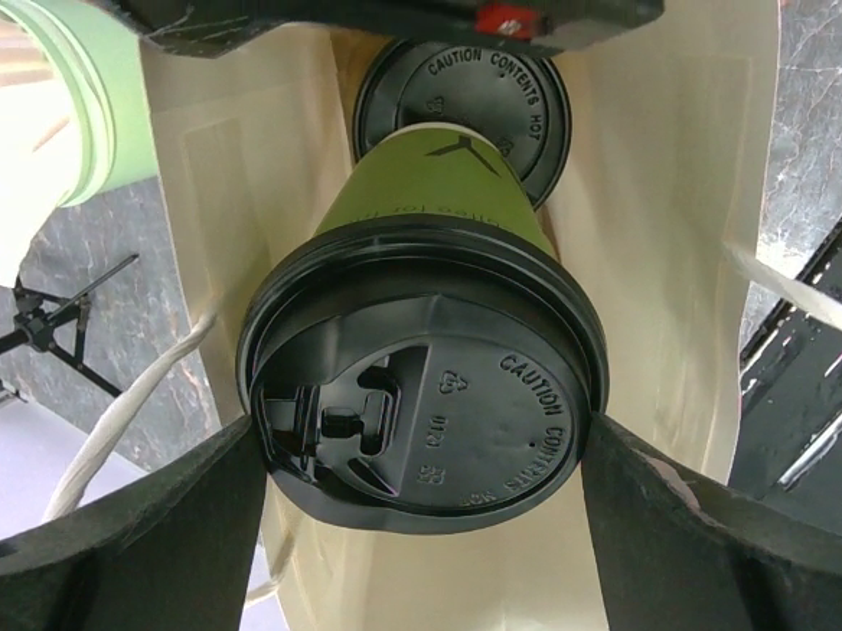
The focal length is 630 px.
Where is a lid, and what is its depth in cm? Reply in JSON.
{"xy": [488, 90], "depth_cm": 22.1}
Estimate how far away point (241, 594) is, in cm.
12.1
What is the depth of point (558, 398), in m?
0.13
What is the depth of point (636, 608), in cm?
10.6
